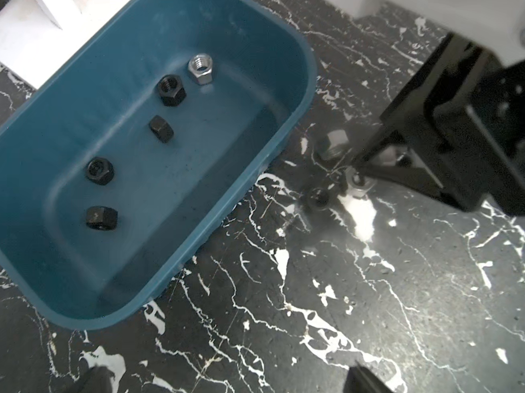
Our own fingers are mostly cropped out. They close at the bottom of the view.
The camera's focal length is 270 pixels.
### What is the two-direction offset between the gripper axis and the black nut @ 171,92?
Left 0.053 meters, then up 0.080 meters

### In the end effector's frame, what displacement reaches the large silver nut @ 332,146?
Right 0.082 meters, then up 0.046 meters, then forward 0.156 meters

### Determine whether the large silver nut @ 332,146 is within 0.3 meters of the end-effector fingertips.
Yep

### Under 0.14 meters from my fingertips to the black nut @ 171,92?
Nope

